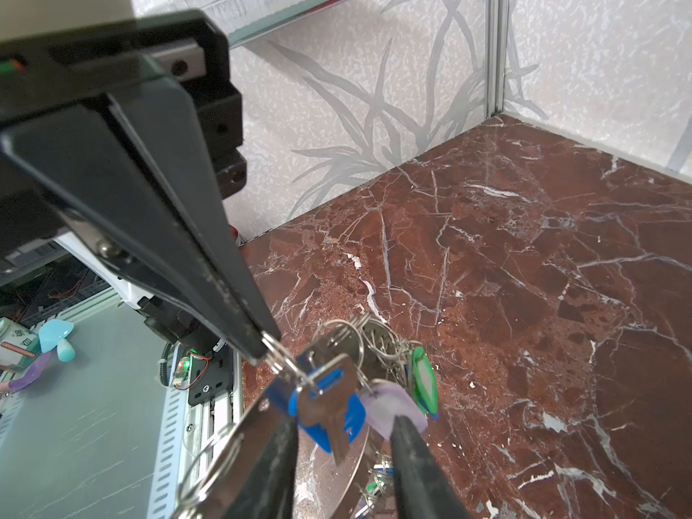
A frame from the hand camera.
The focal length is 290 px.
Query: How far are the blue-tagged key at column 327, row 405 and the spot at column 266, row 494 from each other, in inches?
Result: 1.7 in
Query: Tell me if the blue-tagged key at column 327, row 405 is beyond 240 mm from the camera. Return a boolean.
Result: false
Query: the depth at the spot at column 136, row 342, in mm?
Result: 576 mm
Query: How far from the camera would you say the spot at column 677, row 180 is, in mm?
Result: 438 mm
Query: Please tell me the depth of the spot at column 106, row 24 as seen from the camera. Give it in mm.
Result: 88 mm
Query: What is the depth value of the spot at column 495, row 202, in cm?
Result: 52.4 cm
